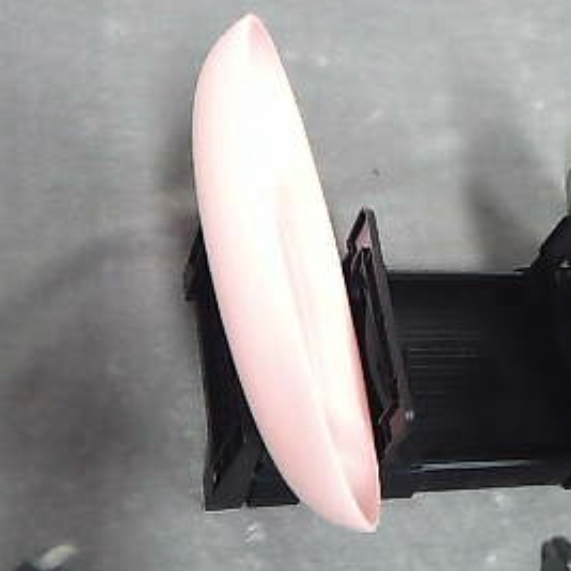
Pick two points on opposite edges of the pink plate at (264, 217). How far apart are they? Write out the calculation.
Physical size ~ 16.6 cm
Edges: (227, 30), (327, 519)
Size in pixels = sqrt((327 - 227)**2 + (519 - 30)**2) = 499 px
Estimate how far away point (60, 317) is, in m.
0.452
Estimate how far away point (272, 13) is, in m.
0.581
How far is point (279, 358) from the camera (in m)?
0.285
